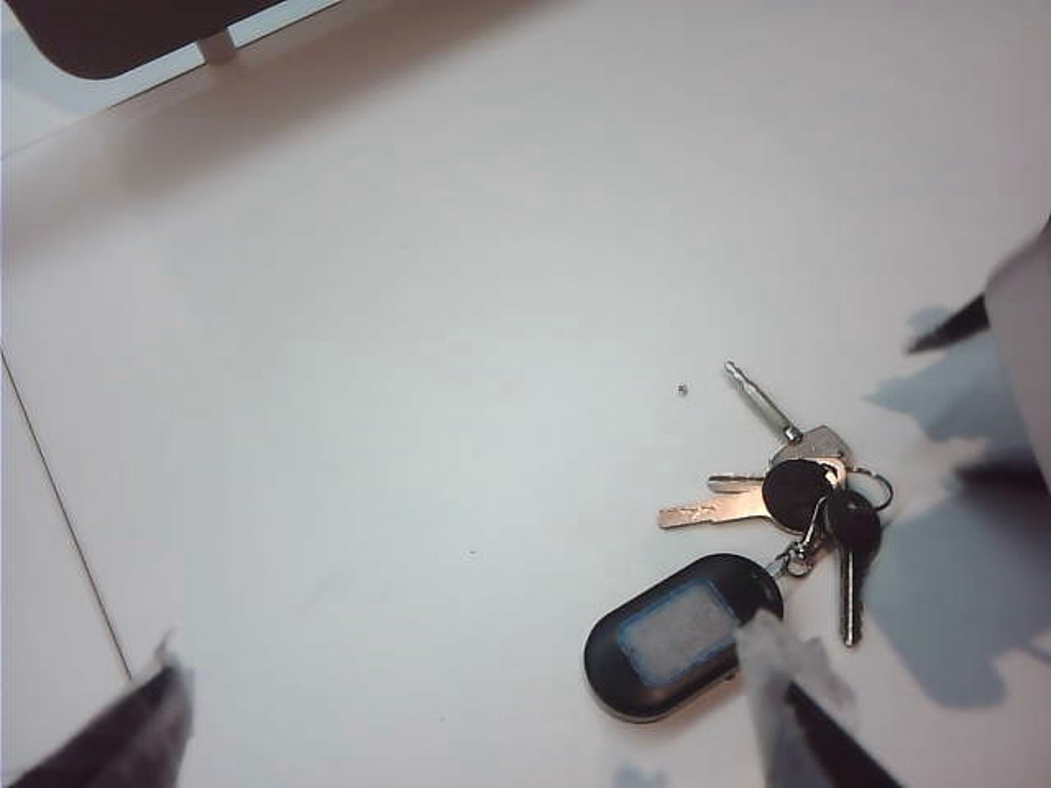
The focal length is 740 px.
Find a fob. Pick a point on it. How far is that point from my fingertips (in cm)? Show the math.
Where the fingertips would meet: at (466, 694), depth ≈ 9.5 cm
Fob: at (662, 649), depth ≈ 23.8 cm
Forward = object depth - fingertip depth = 23.8 - 9.5 = 14.3 cm
Right of the fingertips ≈ 4.8 cm
Down from the fingertips ≈ 4.3 cm
Distance = sqrt(forward^2 + right^2 + down^2) = sqrt(14.3^2 + 4.8^2 + 4.3^2) = 15.7 cm
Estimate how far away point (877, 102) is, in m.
0.410
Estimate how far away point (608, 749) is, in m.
0.235
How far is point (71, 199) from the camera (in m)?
0.450
